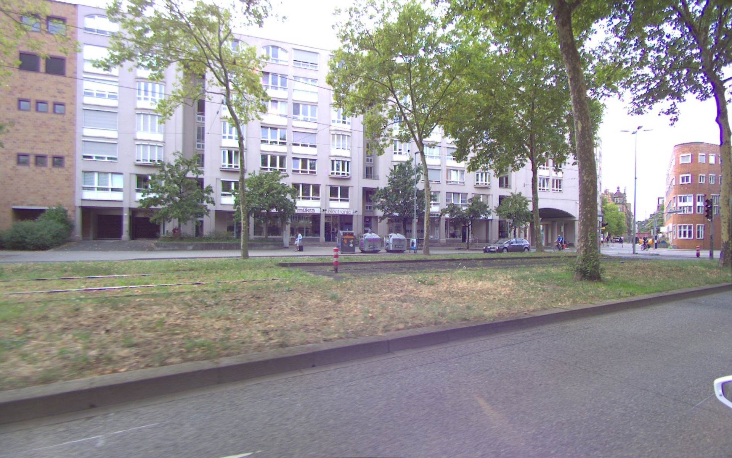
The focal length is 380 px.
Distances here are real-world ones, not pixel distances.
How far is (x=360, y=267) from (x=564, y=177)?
48.3 metres

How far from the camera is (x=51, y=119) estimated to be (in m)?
32.1

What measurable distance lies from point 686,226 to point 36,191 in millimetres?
89021

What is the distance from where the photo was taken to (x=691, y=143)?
2534 inches

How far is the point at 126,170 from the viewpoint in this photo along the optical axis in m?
34.0

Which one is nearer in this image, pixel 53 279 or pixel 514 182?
pixel 53 279

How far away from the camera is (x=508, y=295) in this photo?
770 cm

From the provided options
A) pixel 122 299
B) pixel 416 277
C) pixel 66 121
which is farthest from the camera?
pixel 66 121

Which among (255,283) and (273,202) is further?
(273,202)

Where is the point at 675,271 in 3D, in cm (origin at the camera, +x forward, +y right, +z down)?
(1277, 1042, 129)

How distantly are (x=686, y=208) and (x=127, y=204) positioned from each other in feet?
270

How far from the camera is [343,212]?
4272 centimetres

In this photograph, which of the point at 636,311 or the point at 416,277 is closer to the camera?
the point at 636,311

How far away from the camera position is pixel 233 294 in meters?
7.08

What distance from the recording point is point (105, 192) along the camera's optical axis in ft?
110

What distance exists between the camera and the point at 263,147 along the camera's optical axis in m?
38.2

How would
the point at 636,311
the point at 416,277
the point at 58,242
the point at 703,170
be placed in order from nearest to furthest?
the point at 636,311 → the point at 416,277 → the point at 58,242 → the point at 703,170

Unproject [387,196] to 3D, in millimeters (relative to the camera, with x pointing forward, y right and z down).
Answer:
(36274, 1843, -3291)

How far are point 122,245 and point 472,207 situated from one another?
31.7m

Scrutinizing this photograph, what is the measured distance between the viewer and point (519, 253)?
75.7 ft

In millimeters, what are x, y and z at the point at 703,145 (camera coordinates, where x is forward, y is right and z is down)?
(65184, 58227, -14381)

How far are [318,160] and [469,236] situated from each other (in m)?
22.1

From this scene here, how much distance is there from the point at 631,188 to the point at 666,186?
56247 mm
